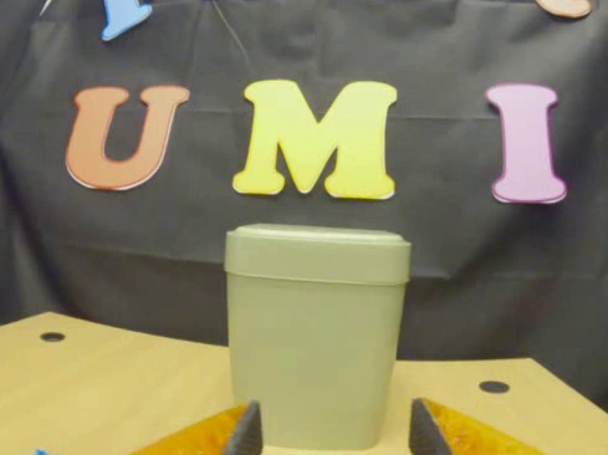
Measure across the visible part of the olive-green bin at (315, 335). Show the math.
Physical size ~ 19.0 cm
Edge pixels: (227, 333), (399, 343)
Apparent size = sqrt((399 - 227)**2 + (343 - 333)**2) = 172 px
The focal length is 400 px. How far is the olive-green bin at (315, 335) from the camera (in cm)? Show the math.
Depth = focal length * physical size / apparent size = 400 * 19.0 / 172 = 44.2 cm
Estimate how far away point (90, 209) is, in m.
0.817
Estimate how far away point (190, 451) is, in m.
0.096
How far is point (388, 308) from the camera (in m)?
0.415
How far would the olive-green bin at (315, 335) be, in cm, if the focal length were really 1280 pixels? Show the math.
Depth = focal length * physical size / apparent size = 1280 * 19.0 / 172 = 141.4 cm
